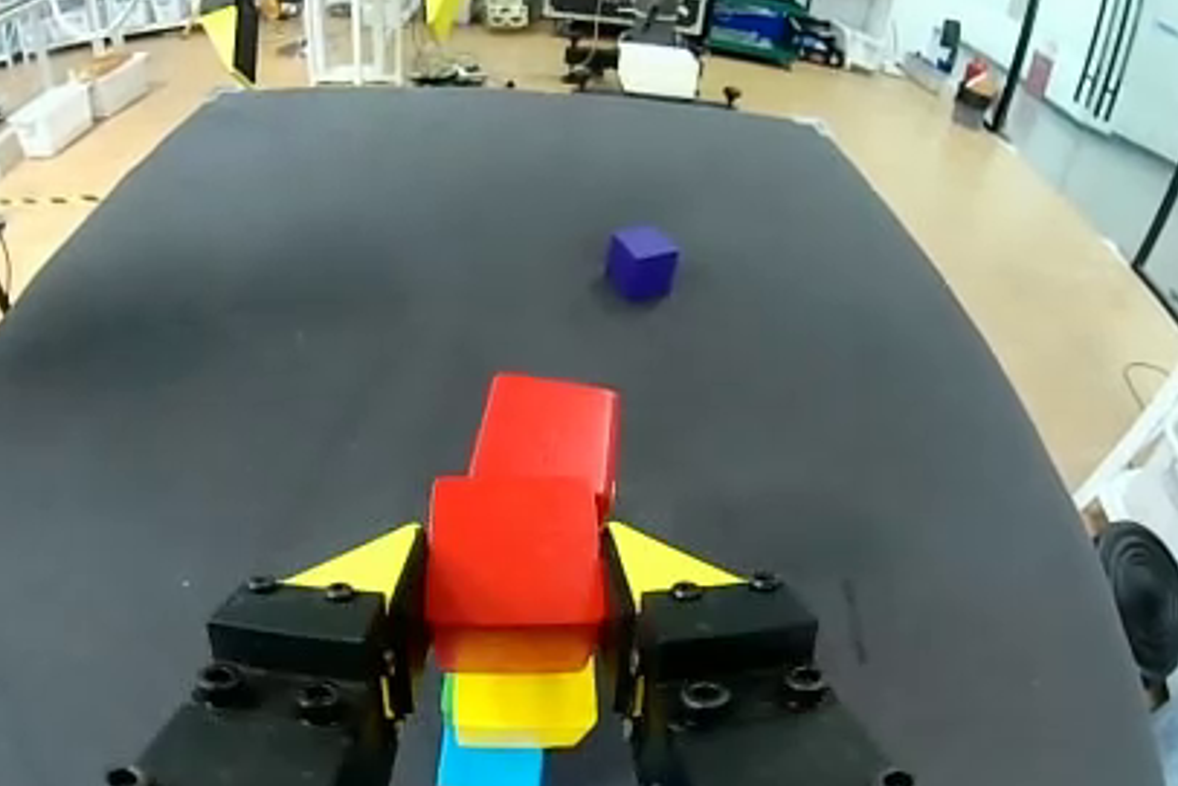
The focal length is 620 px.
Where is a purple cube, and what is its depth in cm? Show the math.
Position in the image: (642, 256)
Edges: (642, 227), (642, 300)
Apparent size = 300 - 227 = 73 px
Actual size ≈ 4.3 cm
Depth = focal length * actual size / apparent size = 620 * 4.3 / 73 = 36.5 cm
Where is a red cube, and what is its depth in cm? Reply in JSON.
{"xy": [512, 546], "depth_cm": 9.9}
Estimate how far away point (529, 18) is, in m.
3.575
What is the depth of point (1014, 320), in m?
1.660
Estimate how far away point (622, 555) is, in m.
0.093
